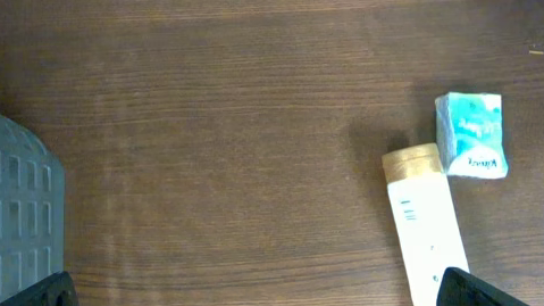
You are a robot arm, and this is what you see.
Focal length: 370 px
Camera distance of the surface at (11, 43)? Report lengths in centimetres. 38.2 cm
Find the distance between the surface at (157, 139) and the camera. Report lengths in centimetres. 36.3 cm
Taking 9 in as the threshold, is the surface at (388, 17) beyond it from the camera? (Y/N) Y
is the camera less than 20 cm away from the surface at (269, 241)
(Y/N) N
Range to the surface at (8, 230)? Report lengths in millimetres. 241 mm
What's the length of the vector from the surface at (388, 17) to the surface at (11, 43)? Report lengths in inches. 15.7 in
